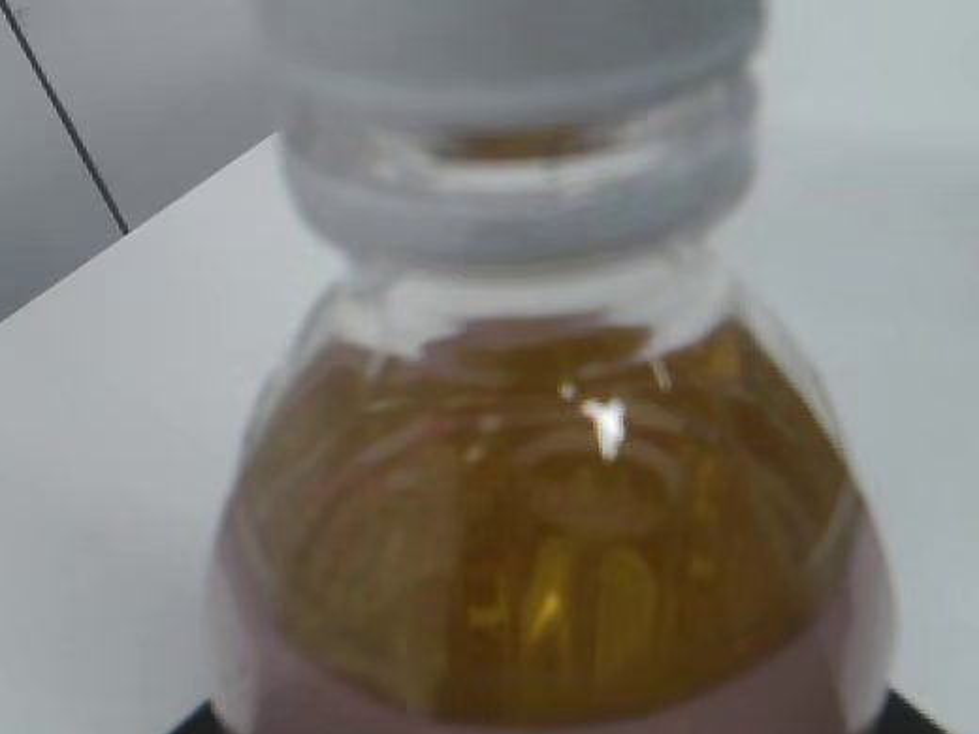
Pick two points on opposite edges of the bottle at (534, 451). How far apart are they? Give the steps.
Actual span ≈ 21.7 cm
Endpoints: (245, 451), (842, 451)
Apparent span = 842 − 245 = 597 px
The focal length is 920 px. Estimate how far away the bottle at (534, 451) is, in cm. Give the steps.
Depth = focal length × actual span / apparent span = 920 × 21.7 / 597 = 33.4 cm
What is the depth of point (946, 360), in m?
0.33
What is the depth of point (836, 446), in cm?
31.0
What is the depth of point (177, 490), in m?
0.35
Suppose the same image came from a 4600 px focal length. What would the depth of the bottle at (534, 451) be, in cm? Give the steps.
Depth = focal length × actual span / apparent span = 4600 × 21.7 / 597 = 167.2 cm
